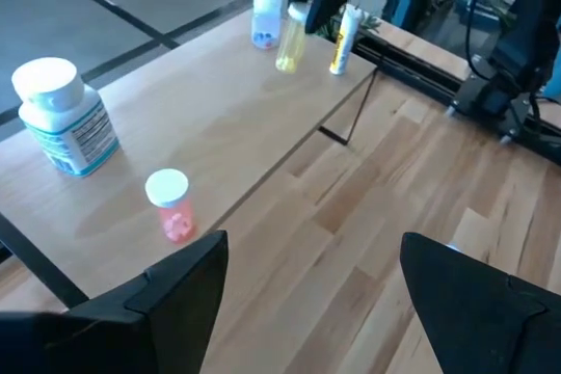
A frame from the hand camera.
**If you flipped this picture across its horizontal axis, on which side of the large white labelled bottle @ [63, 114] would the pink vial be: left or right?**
Right

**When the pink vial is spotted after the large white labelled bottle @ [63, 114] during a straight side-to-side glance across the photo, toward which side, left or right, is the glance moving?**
Right

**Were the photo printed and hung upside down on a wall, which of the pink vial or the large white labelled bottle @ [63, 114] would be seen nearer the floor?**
The large white labelled bottle

